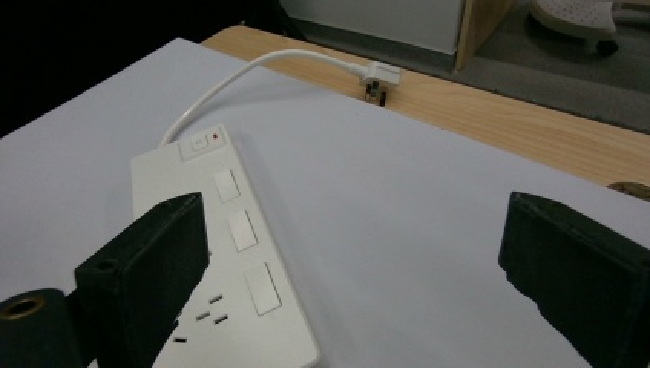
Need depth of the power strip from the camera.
About 17.5 centimeters.

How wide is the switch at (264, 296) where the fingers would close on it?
About 1.4 centimeters.

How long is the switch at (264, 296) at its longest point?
About 2.8 centimeters.

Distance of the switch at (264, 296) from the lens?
About 18.4 centimeters.

